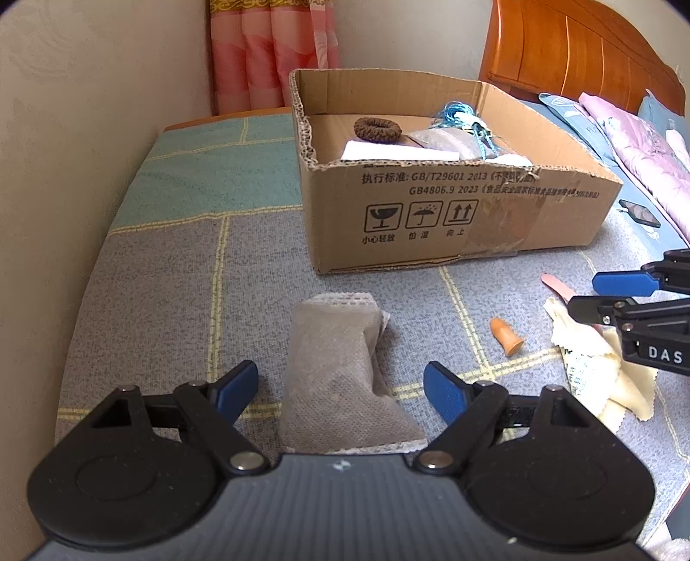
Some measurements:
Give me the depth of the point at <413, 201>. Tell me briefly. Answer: The depth is 16.0 centimeters.
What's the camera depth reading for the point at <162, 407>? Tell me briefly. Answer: Close to 8.3 centimeters.
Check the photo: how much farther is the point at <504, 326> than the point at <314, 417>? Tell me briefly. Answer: Looks like 3.9 centimeters.
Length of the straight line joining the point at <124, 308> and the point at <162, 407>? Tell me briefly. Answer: Estimated: 12.7 centimeters.
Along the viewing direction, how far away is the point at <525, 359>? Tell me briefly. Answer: Roughly 16.4 centimeters.
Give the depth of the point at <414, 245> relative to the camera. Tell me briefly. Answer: Approximately 18.7 centimeters.
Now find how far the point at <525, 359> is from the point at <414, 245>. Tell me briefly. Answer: It's about 9.6 centimeters.
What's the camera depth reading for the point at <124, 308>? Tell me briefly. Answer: Depth: 17.4 centimeters.
